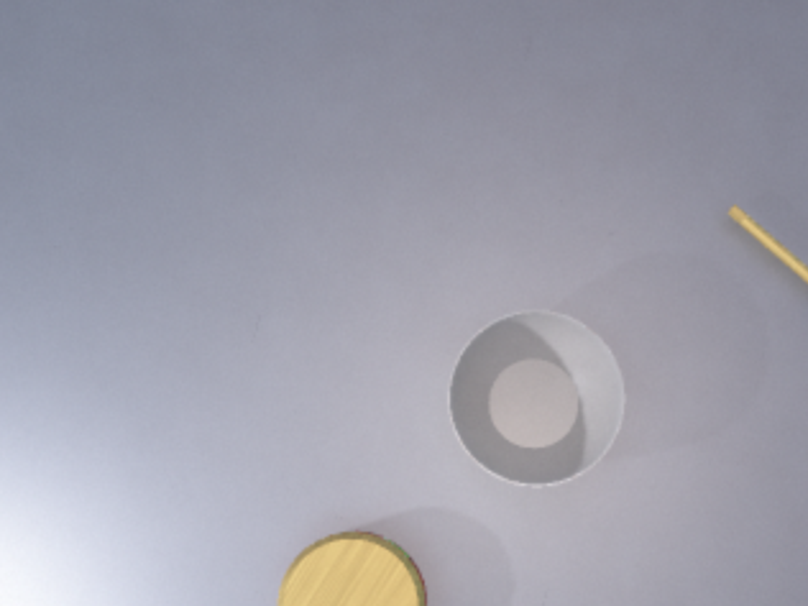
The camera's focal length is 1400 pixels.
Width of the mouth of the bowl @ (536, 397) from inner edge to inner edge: 9.9 cm
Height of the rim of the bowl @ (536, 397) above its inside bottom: 4.2 cm
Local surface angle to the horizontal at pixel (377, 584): 0 deg
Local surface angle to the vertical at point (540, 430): 89 deg
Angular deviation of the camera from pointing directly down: 9 deg
